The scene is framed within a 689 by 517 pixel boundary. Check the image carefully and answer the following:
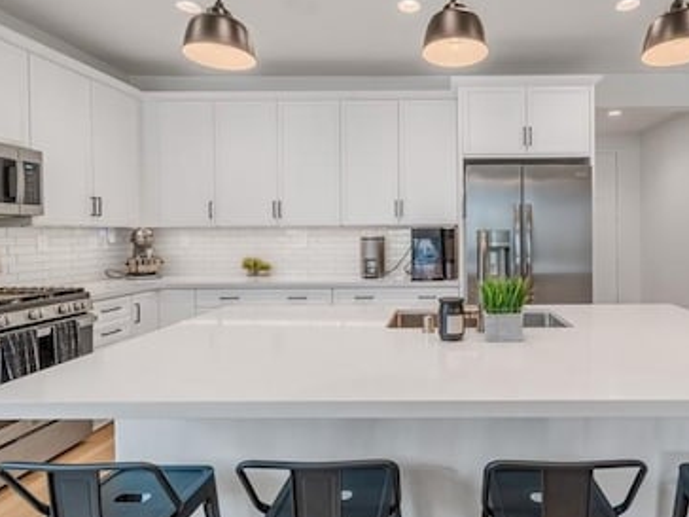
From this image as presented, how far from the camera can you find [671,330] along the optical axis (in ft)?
5.91

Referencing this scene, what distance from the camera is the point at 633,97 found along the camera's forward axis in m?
4.22

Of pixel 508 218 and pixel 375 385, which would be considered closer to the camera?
pixel 375 385

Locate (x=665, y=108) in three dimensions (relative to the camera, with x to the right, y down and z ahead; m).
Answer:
(2.89, -1.35, 4.24)

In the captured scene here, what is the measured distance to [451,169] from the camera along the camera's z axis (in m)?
4.21

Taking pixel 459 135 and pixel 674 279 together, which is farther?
pixel 674 279

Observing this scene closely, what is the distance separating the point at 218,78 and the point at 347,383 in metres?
4.11

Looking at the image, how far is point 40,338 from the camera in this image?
313cm

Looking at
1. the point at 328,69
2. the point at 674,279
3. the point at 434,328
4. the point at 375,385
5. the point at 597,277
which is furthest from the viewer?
the point at 597,277

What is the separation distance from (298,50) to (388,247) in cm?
172

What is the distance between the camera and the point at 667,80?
13.6ft

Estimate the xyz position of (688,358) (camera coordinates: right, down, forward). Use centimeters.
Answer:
(101, 30, 138)

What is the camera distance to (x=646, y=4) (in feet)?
9.48

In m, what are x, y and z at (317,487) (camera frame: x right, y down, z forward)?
(-0.05, 0.51, 1.21)

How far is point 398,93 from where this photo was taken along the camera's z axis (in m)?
4.24

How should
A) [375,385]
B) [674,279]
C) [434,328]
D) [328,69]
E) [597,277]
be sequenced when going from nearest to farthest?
[375,385] → [434,328] → [328,69] → [674,279] → [597,277]

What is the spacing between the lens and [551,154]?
3.81 metres

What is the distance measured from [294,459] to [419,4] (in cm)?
268

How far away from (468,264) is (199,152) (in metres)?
2.40

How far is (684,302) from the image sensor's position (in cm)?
530

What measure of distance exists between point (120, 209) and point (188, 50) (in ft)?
9.10

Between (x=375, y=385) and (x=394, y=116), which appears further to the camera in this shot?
(x=394, y=116)

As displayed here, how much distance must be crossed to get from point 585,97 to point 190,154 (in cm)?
322
